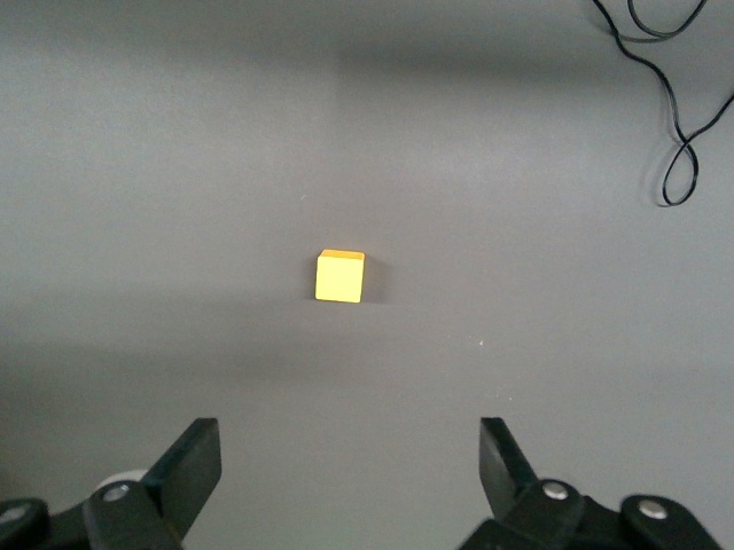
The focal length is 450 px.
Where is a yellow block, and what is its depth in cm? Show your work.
Position in the image: (340, 268)
Edge pixels: (316, 274), (362, 277)
Apparent span = √((362 - 316)² + (277 - 274)²) = 46 px
Real span ≈ 5.1 cm
Distance from the camera = focal length × real span / apparent span = 450 × 5.1 / 46 = 49.9 cm
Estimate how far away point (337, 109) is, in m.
0.510
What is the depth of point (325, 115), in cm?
51.1
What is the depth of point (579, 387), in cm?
57.9
